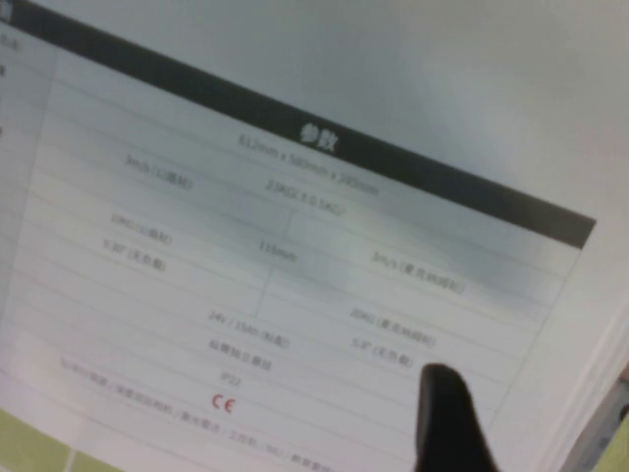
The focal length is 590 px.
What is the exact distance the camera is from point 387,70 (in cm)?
14.8

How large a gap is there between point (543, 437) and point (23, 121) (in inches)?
6.70

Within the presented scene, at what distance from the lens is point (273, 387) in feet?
0.564

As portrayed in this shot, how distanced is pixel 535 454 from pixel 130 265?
12.6cm

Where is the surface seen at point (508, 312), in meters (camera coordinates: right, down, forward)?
(0.051, 0.016, 0.156)

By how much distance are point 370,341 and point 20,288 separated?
4.23 inches

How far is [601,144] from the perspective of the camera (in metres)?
0.143

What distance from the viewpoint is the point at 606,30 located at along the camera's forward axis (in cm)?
13.9

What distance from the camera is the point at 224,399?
176 mm

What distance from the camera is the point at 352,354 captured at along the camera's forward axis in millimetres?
165

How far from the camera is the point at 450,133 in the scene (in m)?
0.148

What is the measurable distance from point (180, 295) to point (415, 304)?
67 mm

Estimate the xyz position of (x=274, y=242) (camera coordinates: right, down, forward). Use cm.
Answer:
(-1.0, -0.2, 16.2)

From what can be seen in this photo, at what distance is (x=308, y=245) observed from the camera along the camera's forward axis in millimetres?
160

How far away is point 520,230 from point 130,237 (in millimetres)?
106

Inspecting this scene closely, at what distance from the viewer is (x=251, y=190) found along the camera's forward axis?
0.160 m

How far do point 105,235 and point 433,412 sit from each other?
0.115 m

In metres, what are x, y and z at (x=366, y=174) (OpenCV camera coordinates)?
(0.014, -0.019, 0.153)
